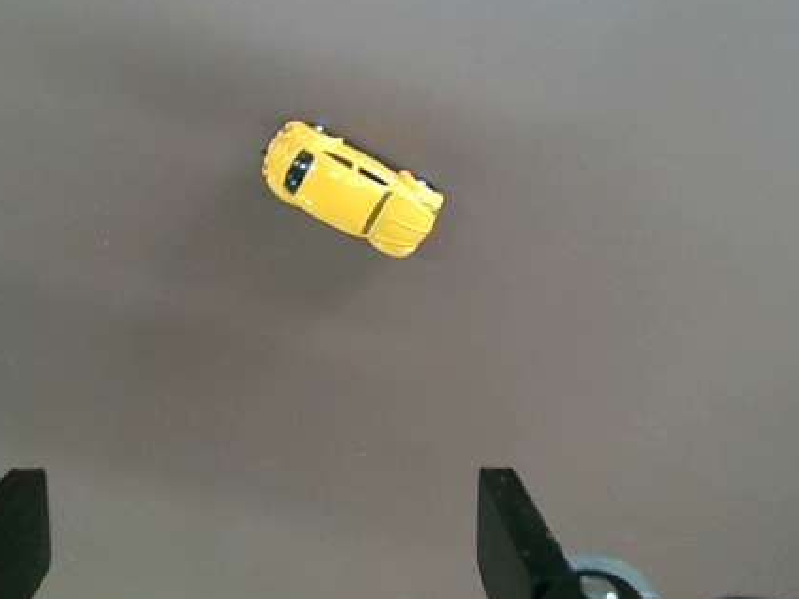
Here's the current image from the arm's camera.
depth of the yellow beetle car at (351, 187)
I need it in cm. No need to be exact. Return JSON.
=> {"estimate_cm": 40}
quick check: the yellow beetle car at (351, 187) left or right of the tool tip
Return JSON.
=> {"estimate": "right"}
